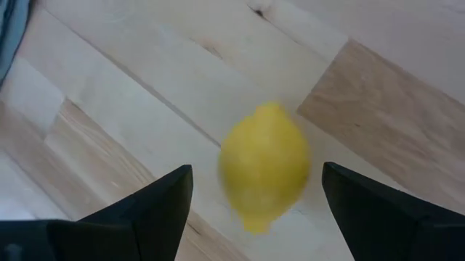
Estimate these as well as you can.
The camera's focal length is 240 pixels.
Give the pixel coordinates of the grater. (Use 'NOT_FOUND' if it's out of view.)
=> NOT_FOUND
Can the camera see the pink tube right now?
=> nope
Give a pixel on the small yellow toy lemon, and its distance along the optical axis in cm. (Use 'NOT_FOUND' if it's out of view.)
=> <265, 166>, 11 centimetres
